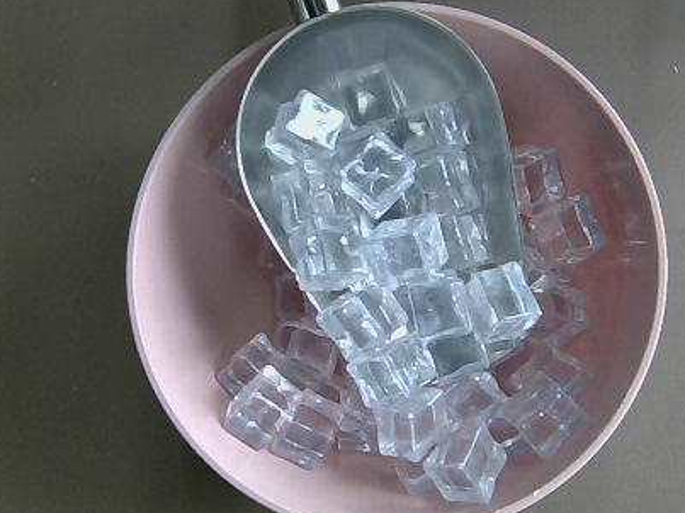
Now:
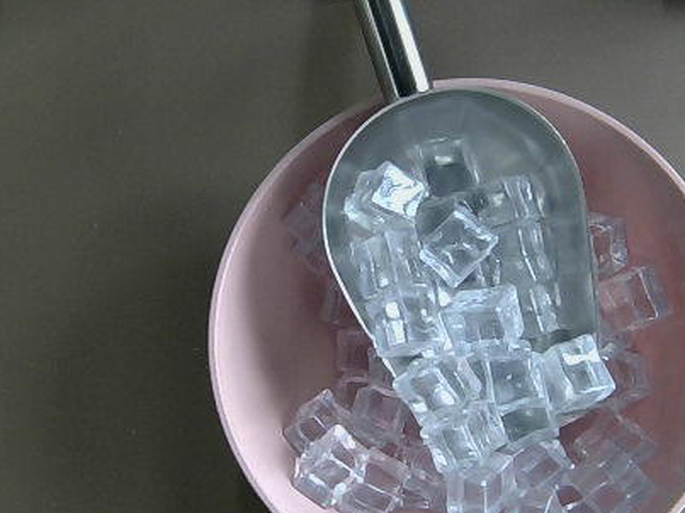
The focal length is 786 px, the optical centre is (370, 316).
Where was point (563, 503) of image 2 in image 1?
[497, 438]
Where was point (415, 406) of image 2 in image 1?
[342, 342]
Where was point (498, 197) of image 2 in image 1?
[420, 126]
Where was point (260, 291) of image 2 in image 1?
[187, 232]
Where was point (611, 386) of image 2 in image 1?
[536, 313]
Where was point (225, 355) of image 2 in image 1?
[147, 296]
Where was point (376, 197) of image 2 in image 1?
[292, 127]
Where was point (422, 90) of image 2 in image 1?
[332, 11]
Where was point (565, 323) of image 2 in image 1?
[493, 254]
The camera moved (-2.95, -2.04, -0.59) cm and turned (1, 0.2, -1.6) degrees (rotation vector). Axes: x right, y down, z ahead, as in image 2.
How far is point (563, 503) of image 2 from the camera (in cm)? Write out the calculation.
In image 1: (497, 438)
Lens distortion: small
Without the rotation = (497, 438) rotated by (-1, -0.2, 1.6) degrees = (491, 455)
Shift in x = 491 − 563 = -72 px
Pixels from centre = 491 − 370 = 121 px
Depth = (focal length × move right − pixels from centre × move ahead) ÷ shift = (786 × (-2.95) − 121 × (-0.59)) ÷ (-72) = (-2318.7 − (-71.39)) ÷ (-72) = -2247.31 ÷ (-72) = 31.2 cm
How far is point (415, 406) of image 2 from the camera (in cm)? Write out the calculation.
In image 1: (342, 342)
Lens distortion: small
Without the rotation = (342, 342) rotated by (-1, -0.2, 1.6) degrees = (338, 355)
Shift in x = 338 − 415 = -77 px
Pixels from centre = 338 − 370 = -32 px
Depth = (focal length × move right − pixels from centre × move ahead) ÷ shift = (786 × (-2.95) − (-32) × (-0.59)) ÷ (-77) = (-2318.7 − 18.88) ÷ (-77) = -2337.58 ÷ (-77) = 30.4 cm
